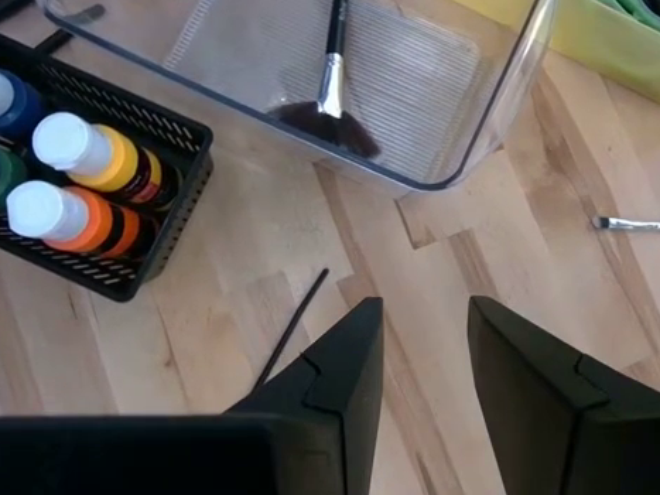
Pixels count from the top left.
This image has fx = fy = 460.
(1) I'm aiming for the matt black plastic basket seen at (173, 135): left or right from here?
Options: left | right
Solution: left
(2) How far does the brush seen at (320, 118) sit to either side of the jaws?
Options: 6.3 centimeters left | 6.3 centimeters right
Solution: 6.3 centimeters left
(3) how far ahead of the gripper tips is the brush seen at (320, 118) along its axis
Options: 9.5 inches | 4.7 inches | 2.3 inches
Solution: 9.5 inches
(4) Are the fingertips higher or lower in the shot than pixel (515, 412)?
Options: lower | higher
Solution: higher
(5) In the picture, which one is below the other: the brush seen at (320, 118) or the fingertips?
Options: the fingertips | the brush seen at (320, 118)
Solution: the fingertips
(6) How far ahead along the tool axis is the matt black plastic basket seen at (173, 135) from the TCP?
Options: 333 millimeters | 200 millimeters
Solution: 200 millimeters
